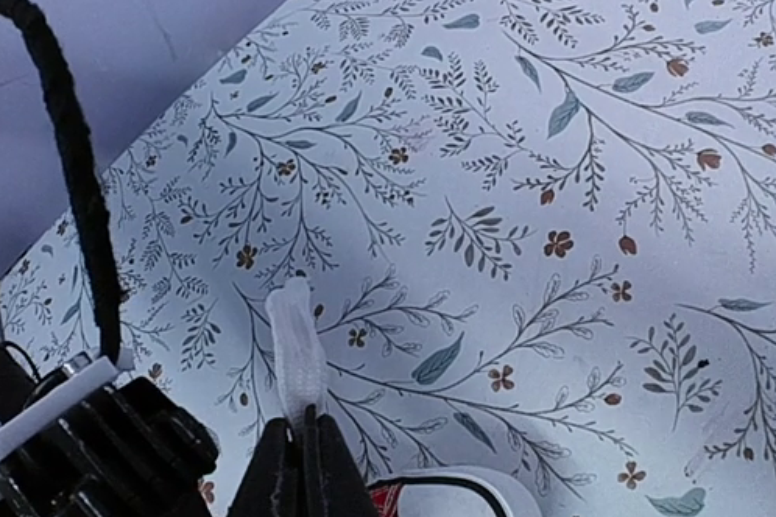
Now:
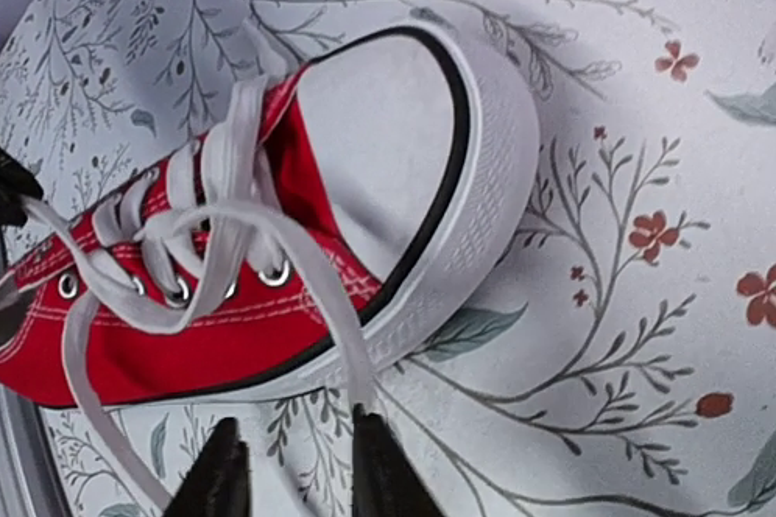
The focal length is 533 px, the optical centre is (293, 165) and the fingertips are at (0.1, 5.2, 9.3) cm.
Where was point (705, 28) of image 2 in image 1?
[654, 453]
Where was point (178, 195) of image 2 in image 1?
out of view
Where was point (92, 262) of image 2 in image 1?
out of view
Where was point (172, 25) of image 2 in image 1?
[231, 351]
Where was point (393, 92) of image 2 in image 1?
out of view
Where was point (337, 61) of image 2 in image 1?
[425, 491]
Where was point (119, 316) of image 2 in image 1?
out of view
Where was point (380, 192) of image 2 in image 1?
out of view
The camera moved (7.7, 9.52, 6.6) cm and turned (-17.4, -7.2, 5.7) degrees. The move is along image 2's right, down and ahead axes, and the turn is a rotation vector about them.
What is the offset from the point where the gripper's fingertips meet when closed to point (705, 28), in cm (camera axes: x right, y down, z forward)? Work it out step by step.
Match in image 1: (654, 453)
Lens distortion: too large to triangulate
Depth ~ 11.6 cm
Right of the camera ~ 11.6 cm
Down from the camera ~ -3.9 cm
Offset = (right, down, depth) - fingertips = (11.6, -3.9, 11.6) - (0.1, 5.2, 9.3) = (11.5, -9.1, 2.3) cm
Between the fingers? no
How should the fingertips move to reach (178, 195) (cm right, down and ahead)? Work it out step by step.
Match in image 1: out of view, so can't triangulate
Depth ~ 14.8 cm
Right of the camera = (x - centre x) * depth / focal length = (178 - 293) * 14.8 / 533 = -3.2 cm
Down from the camera = (y - centre y) * depth / focal length = (195 - 165) * 14.8 / 533 = 0.8 cm
Offset = (right, down, depth) - fingertips = (-3.2, 0.8, 14.8) - (0.1, 5.2, 9.3) = (-3.3, -4.4, 5.5) cm
Between the fingers? no
